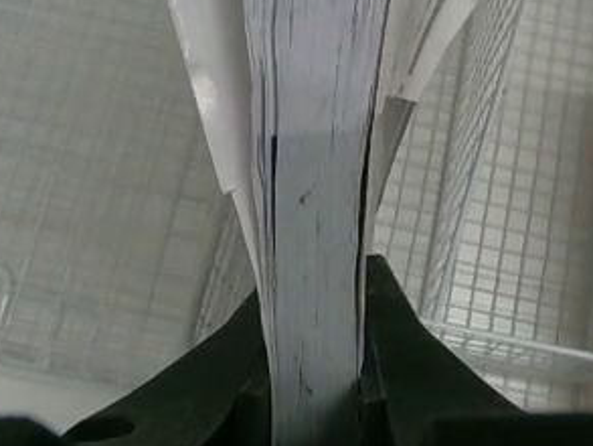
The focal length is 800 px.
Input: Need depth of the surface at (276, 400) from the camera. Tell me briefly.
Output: Somewhere near 3.8 inches.
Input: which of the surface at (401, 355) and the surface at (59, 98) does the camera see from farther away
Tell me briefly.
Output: The surface at (59, 98) lies farther out.
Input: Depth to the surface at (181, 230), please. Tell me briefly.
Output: I'd estimate 18.1 inches.
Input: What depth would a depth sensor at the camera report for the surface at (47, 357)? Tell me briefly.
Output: 17.4 inches.
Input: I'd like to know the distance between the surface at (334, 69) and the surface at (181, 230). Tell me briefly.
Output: It comes to 14.7 inches.
